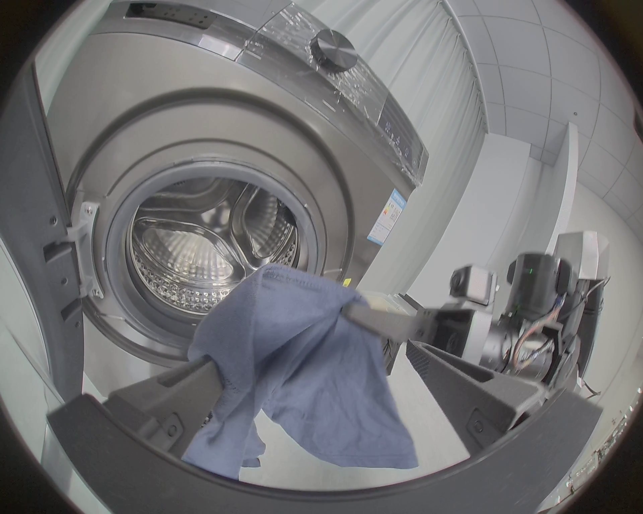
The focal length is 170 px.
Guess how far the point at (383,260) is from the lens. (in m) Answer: The camera is 1.478 m from the point at (383,260).
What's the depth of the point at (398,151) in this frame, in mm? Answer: About 245 mm from the camera.
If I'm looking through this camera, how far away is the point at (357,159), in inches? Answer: Roughly 8.9 in.
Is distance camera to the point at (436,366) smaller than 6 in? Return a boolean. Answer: True
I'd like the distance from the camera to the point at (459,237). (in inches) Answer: Somewhere near 73.5 in.
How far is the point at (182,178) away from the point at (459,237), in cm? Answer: About 259.3 cm apart.
